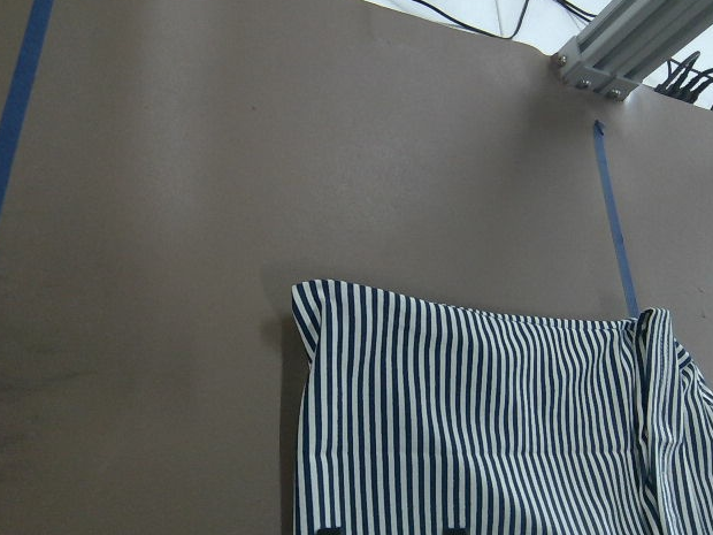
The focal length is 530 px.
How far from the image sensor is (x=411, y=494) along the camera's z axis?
27.6cm

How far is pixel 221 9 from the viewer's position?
34.5 centimetres

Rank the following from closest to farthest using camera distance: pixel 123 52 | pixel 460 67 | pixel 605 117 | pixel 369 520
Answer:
pixel 369 520 < pixel 123 52 < pixel 460 67 < pixel 605 117

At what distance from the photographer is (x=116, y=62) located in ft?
1.001

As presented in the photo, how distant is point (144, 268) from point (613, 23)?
0.369 meters

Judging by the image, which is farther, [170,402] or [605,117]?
[605,117]

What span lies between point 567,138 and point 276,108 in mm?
235

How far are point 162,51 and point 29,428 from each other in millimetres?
219

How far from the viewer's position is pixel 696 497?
34.2 centimetres

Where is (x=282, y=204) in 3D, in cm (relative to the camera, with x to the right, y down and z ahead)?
(-4.3, -3.7, 31.2)

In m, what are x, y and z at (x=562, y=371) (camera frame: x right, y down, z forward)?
(0.131, 0.066, 0.339)

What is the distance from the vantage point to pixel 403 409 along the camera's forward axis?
0.290 meters

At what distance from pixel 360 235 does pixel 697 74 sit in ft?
1.909

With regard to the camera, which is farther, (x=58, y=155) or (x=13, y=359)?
(x=58, y=155)

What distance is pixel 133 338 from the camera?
0.257 m

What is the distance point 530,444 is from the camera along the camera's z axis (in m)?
0.313

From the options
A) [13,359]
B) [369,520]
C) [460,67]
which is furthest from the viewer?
[460,67]

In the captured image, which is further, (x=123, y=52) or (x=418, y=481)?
(x=123, y=52)

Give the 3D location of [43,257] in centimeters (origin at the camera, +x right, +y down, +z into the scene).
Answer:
(-15.0, -0.5, 25.5)

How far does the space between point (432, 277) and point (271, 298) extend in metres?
0.104

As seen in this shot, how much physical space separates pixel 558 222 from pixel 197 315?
26.1 cm

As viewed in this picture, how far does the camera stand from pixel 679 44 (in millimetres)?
399

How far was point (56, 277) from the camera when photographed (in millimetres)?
254
